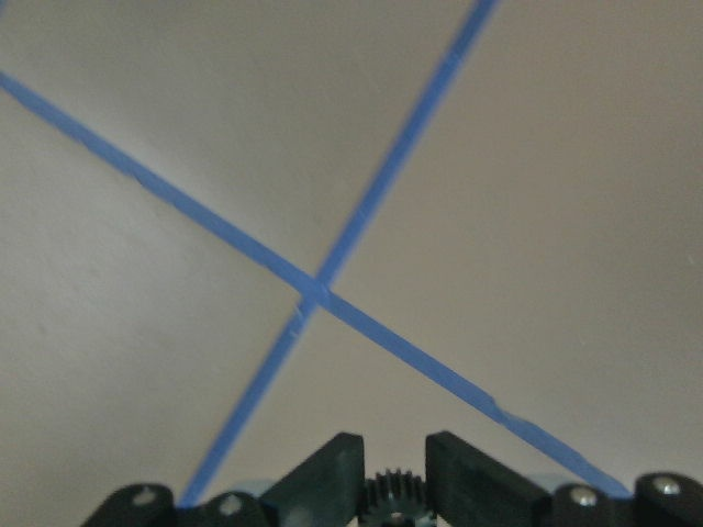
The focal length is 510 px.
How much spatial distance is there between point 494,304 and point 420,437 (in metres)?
0.080

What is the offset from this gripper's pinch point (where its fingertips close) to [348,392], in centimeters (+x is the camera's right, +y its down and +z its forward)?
(-1.4, 1.1, 11.2)

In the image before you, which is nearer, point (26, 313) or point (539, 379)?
point (539, 379)

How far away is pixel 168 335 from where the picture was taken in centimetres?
28.4

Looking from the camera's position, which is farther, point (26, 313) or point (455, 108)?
point (26, 313)

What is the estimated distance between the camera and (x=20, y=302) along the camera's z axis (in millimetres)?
295

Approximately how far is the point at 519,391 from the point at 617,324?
0.194 ft

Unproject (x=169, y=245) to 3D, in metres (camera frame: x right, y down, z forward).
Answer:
(-0.102, -0.010, 0.283)

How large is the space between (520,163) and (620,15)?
8.6 centimetres

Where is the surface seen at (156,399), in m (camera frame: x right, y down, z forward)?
(-0.110, 0.076, 0.286)

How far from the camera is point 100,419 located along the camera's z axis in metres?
0.290

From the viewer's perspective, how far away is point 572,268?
0.257 metres

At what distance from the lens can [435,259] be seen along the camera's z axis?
26.5 centimetres

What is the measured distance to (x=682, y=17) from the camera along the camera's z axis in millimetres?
247

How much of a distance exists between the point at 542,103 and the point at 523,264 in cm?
8.1

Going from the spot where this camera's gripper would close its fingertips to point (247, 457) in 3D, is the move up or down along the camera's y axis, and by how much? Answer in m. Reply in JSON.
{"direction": "down", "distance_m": 0.049}

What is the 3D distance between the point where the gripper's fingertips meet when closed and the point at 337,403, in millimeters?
116

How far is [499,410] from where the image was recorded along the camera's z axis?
26.3 cm

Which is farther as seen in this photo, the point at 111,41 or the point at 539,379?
the point at 111,41

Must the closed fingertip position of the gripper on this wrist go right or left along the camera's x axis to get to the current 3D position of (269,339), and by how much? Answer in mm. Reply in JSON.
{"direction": "left", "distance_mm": 57}

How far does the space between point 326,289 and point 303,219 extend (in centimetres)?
4.0

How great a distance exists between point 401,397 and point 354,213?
0.329ft

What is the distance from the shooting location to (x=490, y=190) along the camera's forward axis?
0.261 metres

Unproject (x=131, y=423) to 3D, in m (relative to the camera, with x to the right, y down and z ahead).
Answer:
(-0.126, 0.090, 0.288)

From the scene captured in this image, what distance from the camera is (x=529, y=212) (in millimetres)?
258
